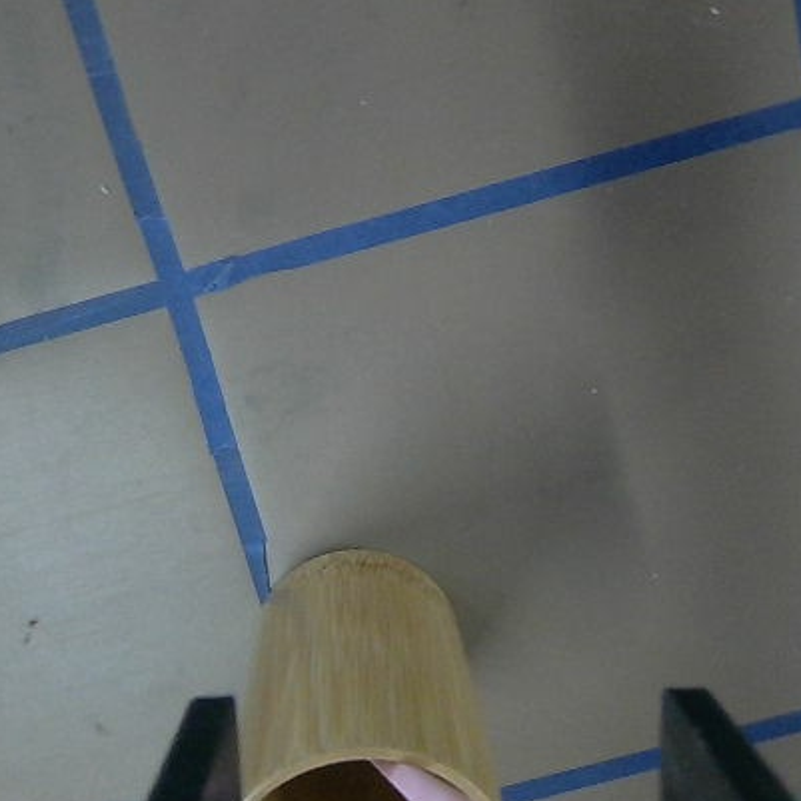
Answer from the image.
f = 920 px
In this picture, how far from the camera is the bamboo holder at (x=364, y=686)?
265 millimeters
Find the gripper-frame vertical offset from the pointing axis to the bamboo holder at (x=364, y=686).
down 34 millimeters
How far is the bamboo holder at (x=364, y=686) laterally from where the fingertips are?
left 16 millimeters
